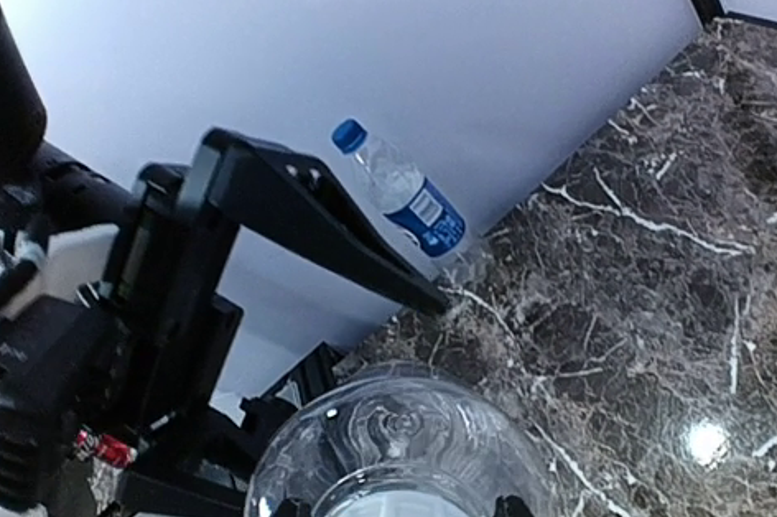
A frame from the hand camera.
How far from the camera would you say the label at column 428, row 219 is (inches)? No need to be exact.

23 in.

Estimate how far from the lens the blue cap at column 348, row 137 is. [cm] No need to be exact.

53 cm.

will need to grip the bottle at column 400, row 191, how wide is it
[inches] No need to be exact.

2 in.

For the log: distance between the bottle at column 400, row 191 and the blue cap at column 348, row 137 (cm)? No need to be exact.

8 cm.

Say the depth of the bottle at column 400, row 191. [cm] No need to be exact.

56 cm.

